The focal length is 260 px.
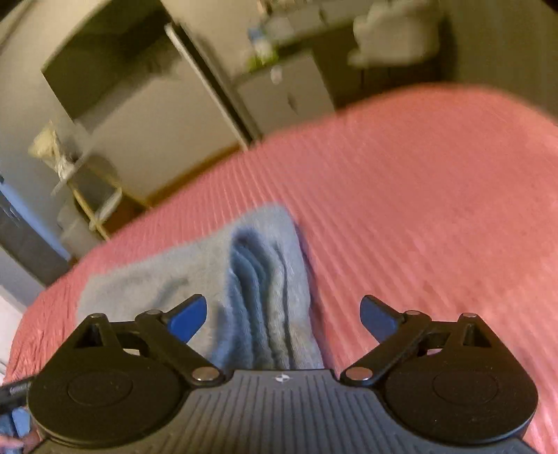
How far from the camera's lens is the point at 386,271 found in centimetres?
21.3

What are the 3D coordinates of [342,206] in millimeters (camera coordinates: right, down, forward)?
(67, -37, 283)

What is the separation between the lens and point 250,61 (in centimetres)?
129.4

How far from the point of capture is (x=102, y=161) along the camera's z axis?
1.78 m

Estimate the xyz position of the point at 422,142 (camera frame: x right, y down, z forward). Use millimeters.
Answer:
(182, -126, 287)

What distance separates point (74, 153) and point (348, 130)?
236.8 centimetres

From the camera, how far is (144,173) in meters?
1.95

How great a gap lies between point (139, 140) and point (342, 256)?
2.09m

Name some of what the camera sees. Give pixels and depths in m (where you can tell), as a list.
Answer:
- pants (258,286)
- ribbed pink bedspread (419,210): 0.233 m

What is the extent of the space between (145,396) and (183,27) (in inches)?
67.18

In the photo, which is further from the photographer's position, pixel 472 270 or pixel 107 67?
pixel 107 67

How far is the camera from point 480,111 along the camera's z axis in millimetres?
275

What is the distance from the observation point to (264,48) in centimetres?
128.5

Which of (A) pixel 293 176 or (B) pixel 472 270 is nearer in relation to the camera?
(B) pixel 472 270

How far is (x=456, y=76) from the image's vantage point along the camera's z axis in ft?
3.28

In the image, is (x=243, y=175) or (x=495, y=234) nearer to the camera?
(x=495, y=234)

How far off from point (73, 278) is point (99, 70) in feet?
5.60

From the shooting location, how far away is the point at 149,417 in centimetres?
4.0
